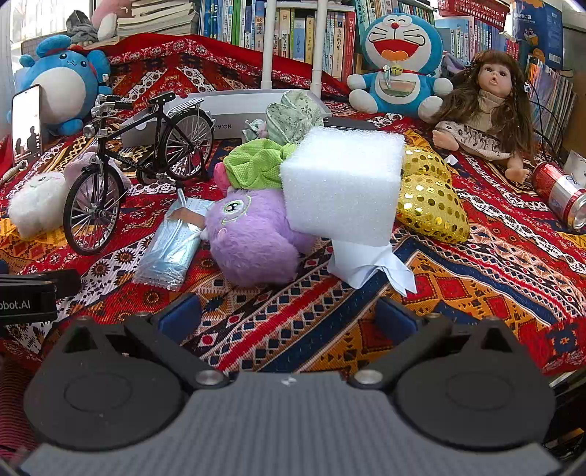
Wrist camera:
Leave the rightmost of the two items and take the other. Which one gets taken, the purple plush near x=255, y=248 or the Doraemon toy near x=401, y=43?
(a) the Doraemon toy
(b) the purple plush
(b) the purple plush
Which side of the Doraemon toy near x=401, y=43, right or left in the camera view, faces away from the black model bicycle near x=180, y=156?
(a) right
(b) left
(a) right
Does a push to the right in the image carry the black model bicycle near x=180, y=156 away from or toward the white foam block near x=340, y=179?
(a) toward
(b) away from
(a) toward
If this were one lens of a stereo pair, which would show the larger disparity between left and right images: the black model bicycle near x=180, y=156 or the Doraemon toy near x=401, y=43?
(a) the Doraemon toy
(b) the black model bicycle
(b) the black model bicycle
